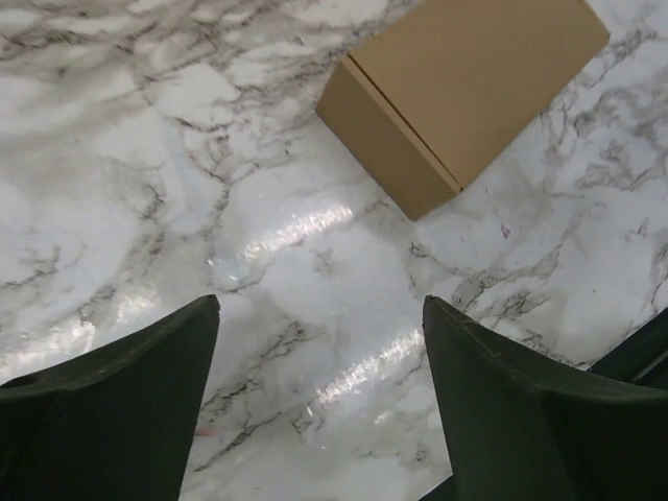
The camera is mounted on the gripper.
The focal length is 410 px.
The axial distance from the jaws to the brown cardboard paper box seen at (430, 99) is 4.5 inches.
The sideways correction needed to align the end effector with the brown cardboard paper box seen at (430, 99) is 2.2 inches right.
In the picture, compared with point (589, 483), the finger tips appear higher.
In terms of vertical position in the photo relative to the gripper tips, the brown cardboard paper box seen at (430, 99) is further up.
